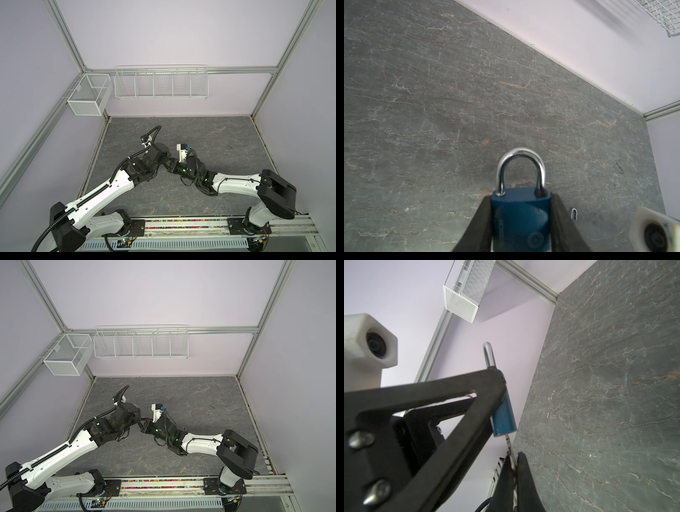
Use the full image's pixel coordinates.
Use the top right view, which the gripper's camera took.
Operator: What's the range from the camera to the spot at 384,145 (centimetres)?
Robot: 26.4 centimetres
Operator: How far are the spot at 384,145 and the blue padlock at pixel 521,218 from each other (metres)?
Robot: 0.299 metres
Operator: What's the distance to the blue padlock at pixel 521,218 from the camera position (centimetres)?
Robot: 7.7 centimetres
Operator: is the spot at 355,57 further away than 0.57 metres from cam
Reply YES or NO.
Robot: NO
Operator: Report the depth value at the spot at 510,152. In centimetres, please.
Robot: 8.9 centimetres
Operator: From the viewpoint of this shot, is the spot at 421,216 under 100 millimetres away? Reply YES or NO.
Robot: NO
